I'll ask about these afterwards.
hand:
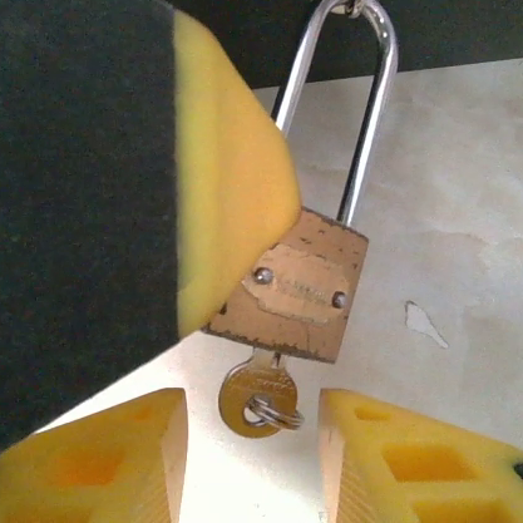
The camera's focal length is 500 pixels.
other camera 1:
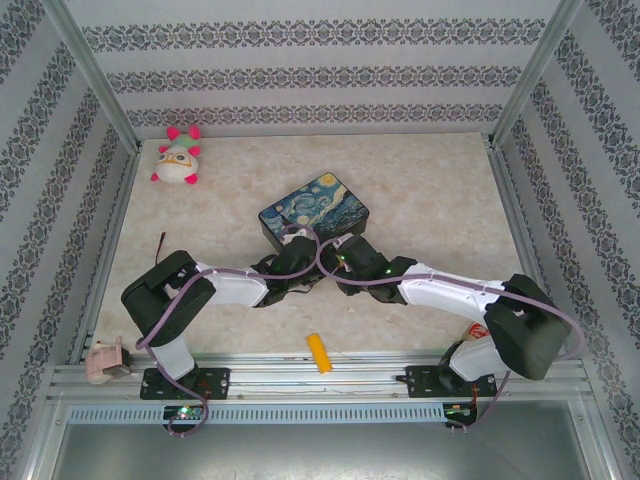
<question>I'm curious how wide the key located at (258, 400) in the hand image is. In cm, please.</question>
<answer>1.4 centimetres</answer>
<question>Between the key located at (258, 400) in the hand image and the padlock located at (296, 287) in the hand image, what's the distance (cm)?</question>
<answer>2.3 centimetres</answer>
